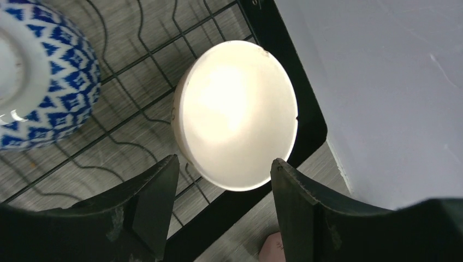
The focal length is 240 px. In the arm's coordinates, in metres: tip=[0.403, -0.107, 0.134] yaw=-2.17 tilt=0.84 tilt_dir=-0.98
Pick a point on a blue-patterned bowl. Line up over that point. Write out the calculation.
Blue-patterned bowl: pixel (48, 61)
Going straight down, the gripper lands at: (197, 147)
Gap right in the picture ≈ -0.099 m
Gap up in the picture ≈ 0.063 m
Picture right, in the arm's axes = (cos(yaw), sin(yaw)) = (cos(-2.17), sin(-2.17)) = (-0.564, -0.826)
Picture up, in the arm's axes = (-sin(yaw), cos(yaw)) = (0.826, -0.564)
Move = gap right × picture right + gap up × picture up = -0.099 × (-0.564, -0.826) + 0.063 × (0.826, -0.564) = (0.108, 0.046) m
Goal = tip + move = (0.403, -0.107) + (0.108, 0.046) = (0.511, -0.061) m
Length of the move = √(0.108² + 0.046²) = 0.117 m
Lined up before the move (within 0.02 m)? 0.117 ≥ 0.02, so no
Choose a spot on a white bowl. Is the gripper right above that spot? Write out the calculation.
White bowl: pixel (235, 107)
Going straight down, the gripper lands at: (197, 147)
Gap right in the picture ≈ 0.040 m
Gap up in the picture ≈ 0.034 m
Picture right, in the arm's axes = (cos(yaw), sin(yaw)) = (cos(-2.17), sin(-2.17)) = (-0.564, -0.826)
Picture up, in the arm's axes = (-sin(yaw), cos(yaw)) = (0.826, -0.564)
Move = gap right × picture right + gap up × picture up = 0.040 × (-0.564, -0.826) + 0.034 × (0.826, -0.564) = (0.006, -0.052) m
Goal = tip + move = (0.403, -0.107) + (0.006, -0.052) = (0.409, -0.159) m
Length of the move = √(0.006² + (-0.052)²) = 0.052 m
Lined up (within 0.02 m)? 0.052 ≥ 0.02, so no
